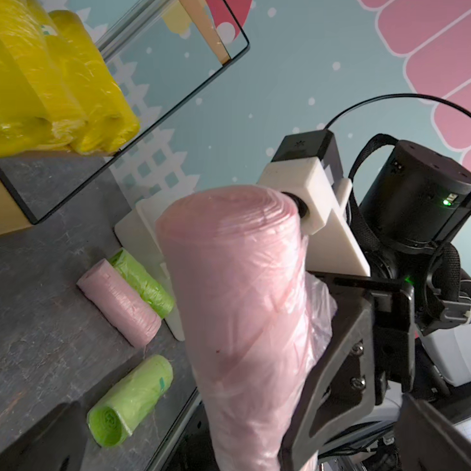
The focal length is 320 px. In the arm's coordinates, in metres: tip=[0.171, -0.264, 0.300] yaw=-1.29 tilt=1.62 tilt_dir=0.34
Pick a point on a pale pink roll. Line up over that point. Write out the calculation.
Pale pink roll: pixel (234, 321)
Going straight down, the gripper lands: left of the image
Gap right in the image ≈ -0.014 m (measured parallel to the ground, though from here the point appears right of the landing spot)
Gap up in the image ≈ 0.024 m
Image right, in the arm's axes = (cos(yaw), sin(yaw)) = (cos(-1.29), sin(-1.29)) = (0.277, -0.961)
Image up, in the arm's axes = (-sin(yaw), cos(yaw)) = (0.961, 0.277)
Move = gap right * image right + gap up * image up = -0.014 * (0.277, -0.961) + 0.024 * (0.961, 0.277) = (0.019, 0.020) m
Target = tip + move = (0.171, -0.264) + (0.019, 0.020) = (0.190, -0.244) m
Length of the move = sqrt(0.019^2 + 0.020^2) = 0.028 m
Lined up before the move (within 0.02 m)? 0.028 >= 0.02, so no
